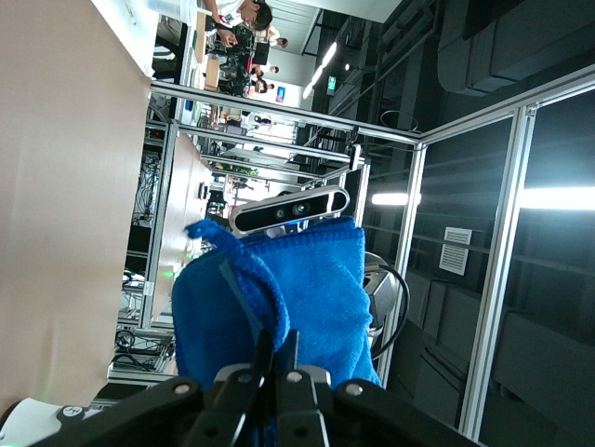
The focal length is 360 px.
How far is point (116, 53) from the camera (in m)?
1.035
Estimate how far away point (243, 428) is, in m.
0.091
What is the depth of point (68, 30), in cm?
76.9
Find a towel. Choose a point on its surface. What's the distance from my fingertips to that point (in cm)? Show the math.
Where the fingertips would meet: at (277, 364), depth ≈ 16.4 cm
Towel: at (298, 281), depth ≈ 17.3 cm
Ahead = object depth - fingertip depth = 17.3 - 16.4 = 0.9 cm
Right of the fingertips ≈ 1.0 cm
Down from the fingertips ≈ -3.6 cm
Distance = √(ahead² + right² + down²) = √(0.9² + 1.0² + (-3.6)²) = 3.8 cm
